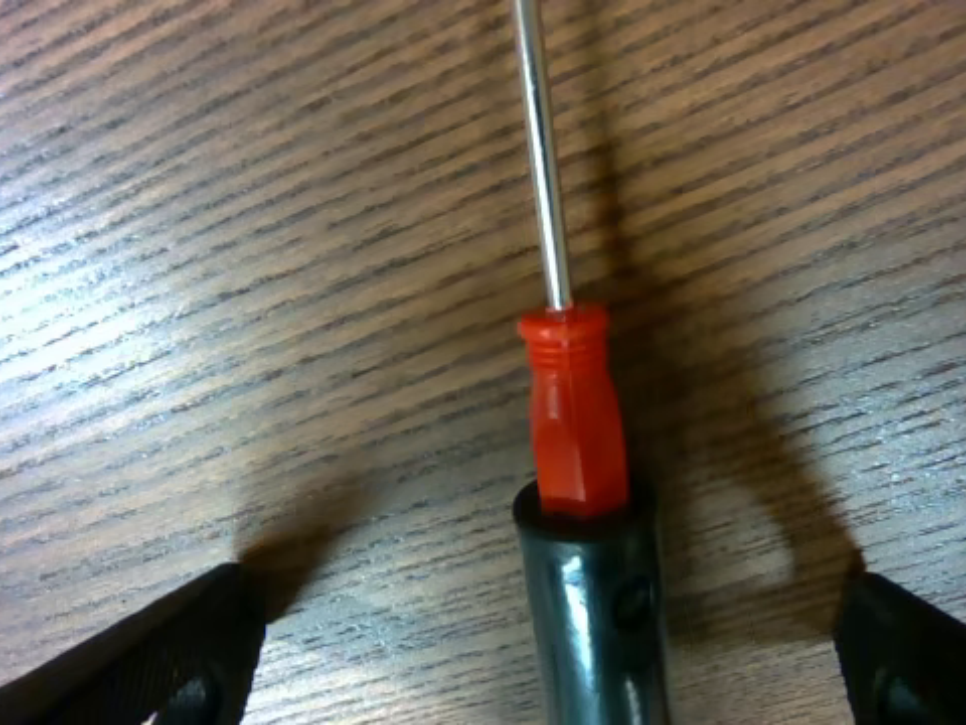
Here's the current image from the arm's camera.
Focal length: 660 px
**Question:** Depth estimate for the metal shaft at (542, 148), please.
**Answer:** Roughly 7.4 cm from the viewpoint.

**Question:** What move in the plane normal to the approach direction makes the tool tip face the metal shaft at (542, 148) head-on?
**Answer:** Slide 0.0 cm to the left and 6.2 cm up.

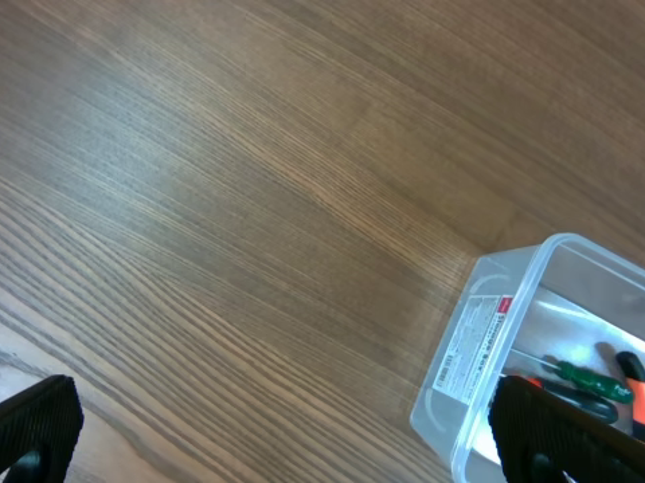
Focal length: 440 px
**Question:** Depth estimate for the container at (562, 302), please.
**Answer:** Roughly 38.6 cm from the viewpoint.

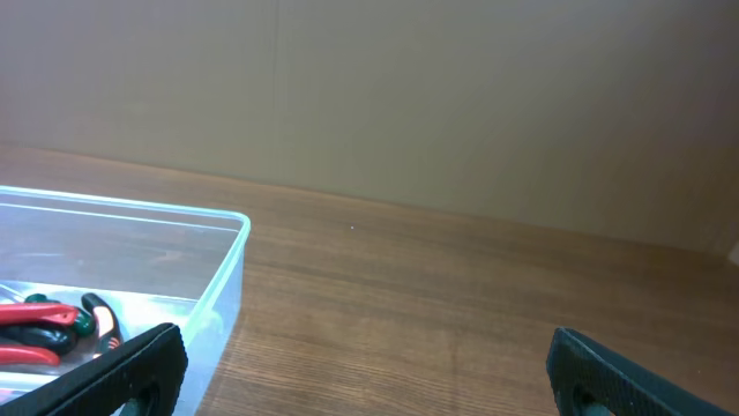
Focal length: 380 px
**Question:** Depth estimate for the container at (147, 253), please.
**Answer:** Roughly 34.1 cm from the viewpoint.

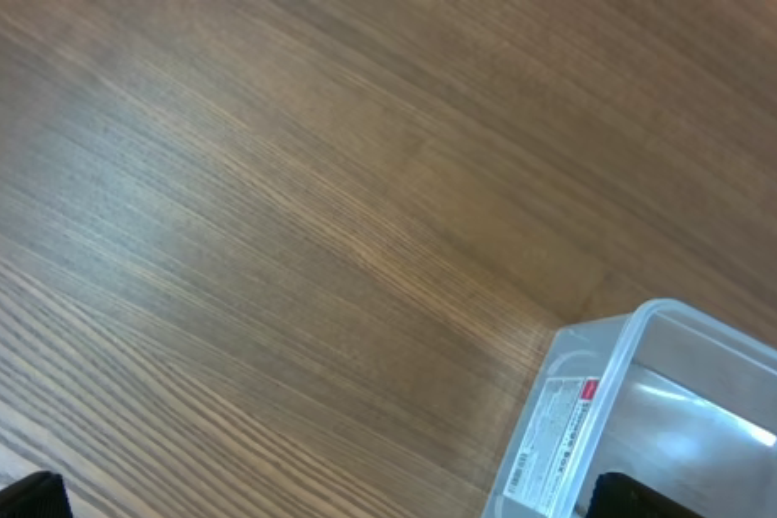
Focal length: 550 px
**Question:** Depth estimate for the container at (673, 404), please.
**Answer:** Roughly 39.1 cm from the viewpoint.

